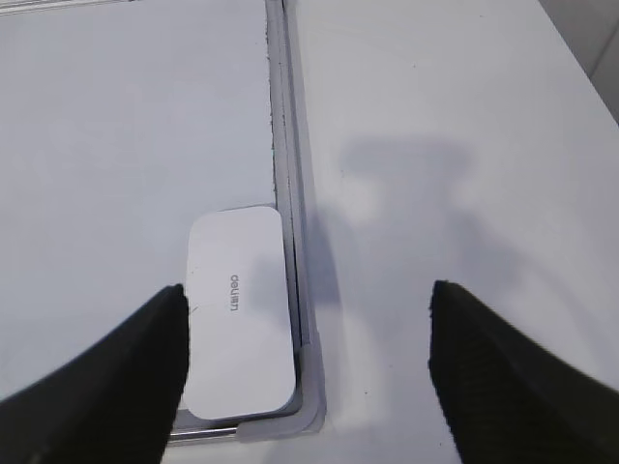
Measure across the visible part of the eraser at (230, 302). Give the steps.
Physical span ≈ 14.0 cm
Edge pixels: (223, 210), (240, 417)
Span in pixels = √((240 - 223)² + (417 - 210)²) = 208 px
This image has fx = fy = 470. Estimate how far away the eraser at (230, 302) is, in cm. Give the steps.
Distance from the camera = focal length · physical span / span in pixels = 470 · 14.0 / 208 = 31.6 cm
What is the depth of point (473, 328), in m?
0.10
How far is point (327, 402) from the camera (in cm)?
26.9
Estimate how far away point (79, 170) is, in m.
0.37
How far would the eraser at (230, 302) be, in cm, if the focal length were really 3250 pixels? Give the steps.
Distance from the camera = focal length · physical span / span in pixels = 3250 · 14.0 / 208 = 218.8 cm
